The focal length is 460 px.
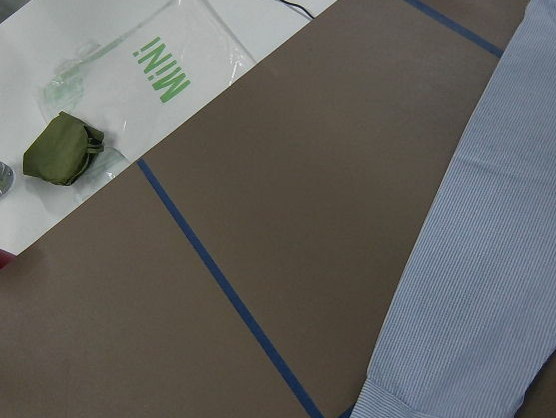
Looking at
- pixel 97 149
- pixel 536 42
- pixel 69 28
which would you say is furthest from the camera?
pixel 69 28

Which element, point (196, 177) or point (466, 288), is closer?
point (466, 288)

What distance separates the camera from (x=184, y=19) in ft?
2.808

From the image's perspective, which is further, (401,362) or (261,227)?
(261,227)

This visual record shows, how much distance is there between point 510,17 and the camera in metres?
0.541

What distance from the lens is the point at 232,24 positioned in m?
0.818

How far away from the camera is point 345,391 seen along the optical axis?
1.394ft

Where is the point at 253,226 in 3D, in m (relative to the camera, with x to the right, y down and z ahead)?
(-0.028, 0.020, 0.521)

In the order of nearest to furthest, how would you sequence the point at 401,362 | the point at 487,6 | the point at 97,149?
the point at 401,362 → the point at 487,6 → the point at 97,149

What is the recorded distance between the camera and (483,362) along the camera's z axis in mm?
403

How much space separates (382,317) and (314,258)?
90 mm

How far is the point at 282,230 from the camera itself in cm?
50.9

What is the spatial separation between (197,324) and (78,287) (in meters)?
0.166

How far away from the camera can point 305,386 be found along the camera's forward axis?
0.436 meters

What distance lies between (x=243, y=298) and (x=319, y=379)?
4.46 inches

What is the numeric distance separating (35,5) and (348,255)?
957mm

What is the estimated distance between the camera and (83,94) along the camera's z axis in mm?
849

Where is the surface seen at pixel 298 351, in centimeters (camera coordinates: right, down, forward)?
(2.0, 13.8, 45.1)

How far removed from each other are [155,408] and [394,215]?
312 mm

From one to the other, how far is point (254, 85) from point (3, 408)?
0.480 meters

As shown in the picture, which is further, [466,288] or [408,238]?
[408,238]

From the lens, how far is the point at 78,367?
508mm

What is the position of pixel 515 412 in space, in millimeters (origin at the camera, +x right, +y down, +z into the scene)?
(195, 167, 383)
